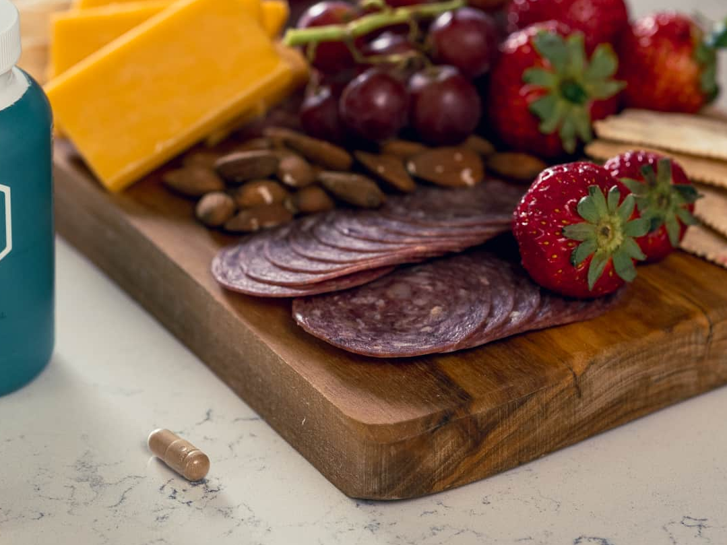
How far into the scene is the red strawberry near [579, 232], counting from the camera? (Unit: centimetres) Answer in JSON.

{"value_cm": 68.4}

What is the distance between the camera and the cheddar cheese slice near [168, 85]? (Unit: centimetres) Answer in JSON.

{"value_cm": 76.6}

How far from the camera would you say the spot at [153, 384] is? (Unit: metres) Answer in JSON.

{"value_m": 0.709}

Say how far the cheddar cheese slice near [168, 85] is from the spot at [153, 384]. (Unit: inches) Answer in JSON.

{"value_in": 4.0}

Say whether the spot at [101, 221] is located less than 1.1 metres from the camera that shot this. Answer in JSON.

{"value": true}

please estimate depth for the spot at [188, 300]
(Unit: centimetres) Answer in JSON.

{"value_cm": 71.8}

